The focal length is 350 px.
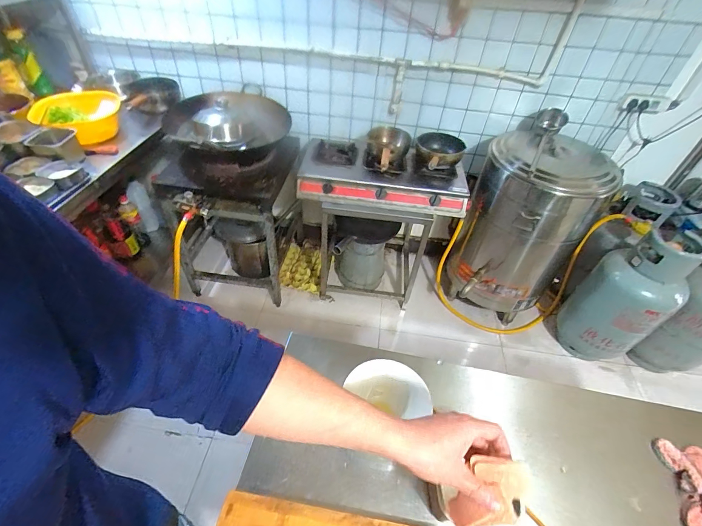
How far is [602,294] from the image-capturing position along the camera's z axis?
147.3 centimetres

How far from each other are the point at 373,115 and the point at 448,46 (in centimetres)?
43.8

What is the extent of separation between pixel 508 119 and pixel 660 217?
2.497 feet

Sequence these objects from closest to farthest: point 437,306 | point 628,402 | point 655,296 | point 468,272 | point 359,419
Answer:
1. point 359,419
2. point 628,402
3. point 655,296
4. point 468,272
5. point 437,306

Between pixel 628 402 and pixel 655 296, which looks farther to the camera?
pixel 655 296

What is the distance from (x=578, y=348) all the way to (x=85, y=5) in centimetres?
260.9

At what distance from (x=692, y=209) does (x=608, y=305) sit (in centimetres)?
64.3

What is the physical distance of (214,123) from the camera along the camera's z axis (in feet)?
4.33

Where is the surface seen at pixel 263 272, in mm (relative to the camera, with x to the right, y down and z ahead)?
(-476, 54, 1883)

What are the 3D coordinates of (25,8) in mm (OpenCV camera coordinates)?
(-1226, -959, 1306)

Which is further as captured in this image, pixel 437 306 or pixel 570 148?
pixel 437 306

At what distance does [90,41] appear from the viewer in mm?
1461

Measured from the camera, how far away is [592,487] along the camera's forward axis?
0.58 m

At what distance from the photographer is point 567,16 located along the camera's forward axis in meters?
1.27

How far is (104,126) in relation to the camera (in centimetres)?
130.0

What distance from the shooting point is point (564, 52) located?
135.9 centimetres

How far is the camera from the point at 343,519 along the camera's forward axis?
1.676 ft

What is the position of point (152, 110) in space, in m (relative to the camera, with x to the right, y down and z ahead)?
(-0.764, -0.587, 1.333)

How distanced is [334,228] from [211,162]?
2.027 feet

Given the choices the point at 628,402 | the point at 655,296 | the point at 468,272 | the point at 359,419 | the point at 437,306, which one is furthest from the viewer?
the point at 437,306

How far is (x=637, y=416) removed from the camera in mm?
656

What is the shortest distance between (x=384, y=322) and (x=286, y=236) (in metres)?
0.94

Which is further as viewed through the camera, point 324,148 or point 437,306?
point 437,306
